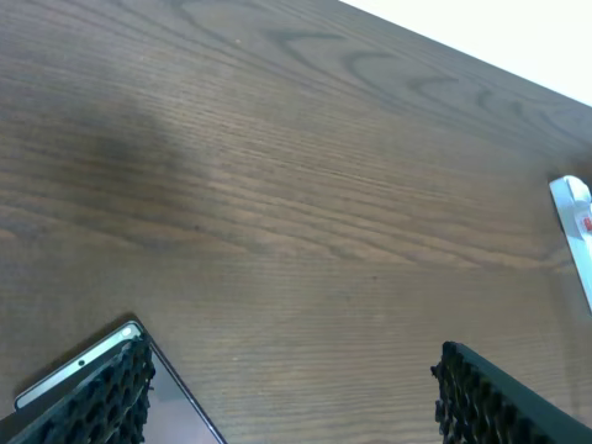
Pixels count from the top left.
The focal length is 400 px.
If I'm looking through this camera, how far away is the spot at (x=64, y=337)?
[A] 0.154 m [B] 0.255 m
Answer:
B
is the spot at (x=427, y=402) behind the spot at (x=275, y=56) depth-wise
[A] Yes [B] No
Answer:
B
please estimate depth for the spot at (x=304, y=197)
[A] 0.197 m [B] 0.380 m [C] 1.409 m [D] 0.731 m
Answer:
B
